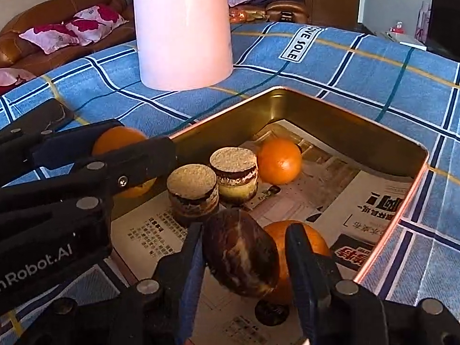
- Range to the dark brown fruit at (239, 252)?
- 9.9 cm
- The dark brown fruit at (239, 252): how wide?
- 2.6 cm
